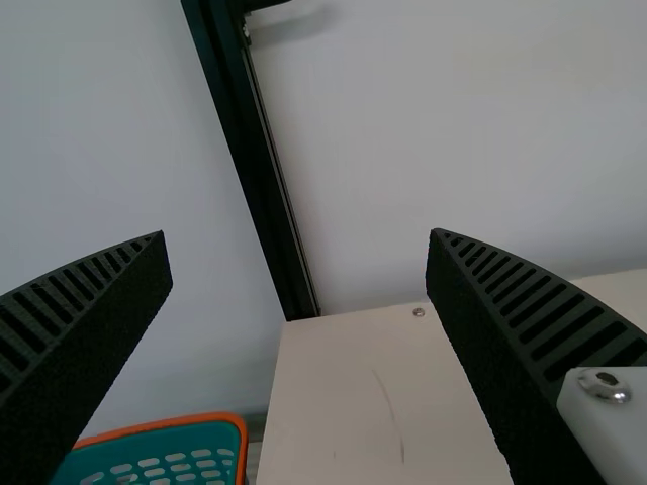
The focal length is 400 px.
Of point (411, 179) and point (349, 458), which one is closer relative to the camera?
point (349, 458)

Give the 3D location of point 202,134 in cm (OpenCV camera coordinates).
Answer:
(-13.7, -11.5, 44.8)

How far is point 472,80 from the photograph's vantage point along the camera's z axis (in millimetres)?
415

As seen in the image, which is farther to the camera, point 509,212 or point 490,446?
point 509,212

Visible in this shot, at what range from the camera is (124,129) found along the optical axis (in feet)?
1.469

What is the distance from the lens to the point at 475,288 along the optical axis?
9.5 cm

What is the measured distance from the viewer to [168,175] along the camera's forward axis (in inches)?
18.62

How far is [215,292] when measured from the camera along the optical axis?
55.5 cm

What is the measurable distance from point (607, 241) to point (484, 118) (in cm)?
24.1

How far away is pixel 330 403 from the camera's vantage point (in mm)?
392

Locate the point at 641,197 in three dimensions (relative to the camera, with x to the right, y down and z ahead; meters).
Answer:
(0.386, -0.047, 0.473)

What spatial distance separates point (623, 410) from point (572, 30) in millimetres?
453

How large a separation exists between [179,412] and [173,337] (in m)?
0.169

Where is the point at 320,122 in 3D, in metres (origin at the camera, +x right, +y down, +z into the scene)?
(-0.003, -0.126, 0.439)

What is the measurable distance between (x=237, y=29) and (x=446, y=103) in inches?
8.99

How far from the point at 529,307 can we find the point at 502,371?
1.5cm

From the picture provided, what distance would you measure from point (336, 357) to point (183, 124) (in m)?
0.314

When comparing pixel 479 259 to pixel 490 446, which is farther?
pixel 490 446

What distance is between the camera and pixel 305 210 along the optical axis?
491 millimetres

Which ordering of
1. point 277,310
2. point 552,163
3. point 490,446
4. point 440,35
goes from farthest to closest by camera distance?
point 277,310, point 552,163, point 440,35, point 490,446

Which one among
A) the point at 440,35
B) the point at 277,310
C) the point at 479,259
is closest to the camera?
the point at 479,259

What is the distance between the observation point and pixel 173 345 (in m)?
0.602

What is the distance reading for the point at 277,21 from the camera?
39.3cm
